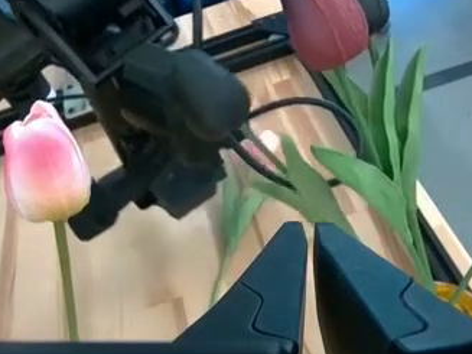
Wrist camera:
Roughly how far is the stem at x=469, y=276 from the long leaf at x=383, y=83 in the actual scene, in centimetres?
15.3
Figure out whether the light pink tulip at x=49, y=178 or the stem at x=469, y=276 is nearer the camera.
light pink tulip
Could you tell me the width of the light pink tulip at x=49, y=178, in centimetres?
2.9
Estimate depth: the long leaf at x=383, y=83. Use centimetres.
24.1
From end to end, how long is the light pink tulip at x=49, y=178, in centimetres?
4.2
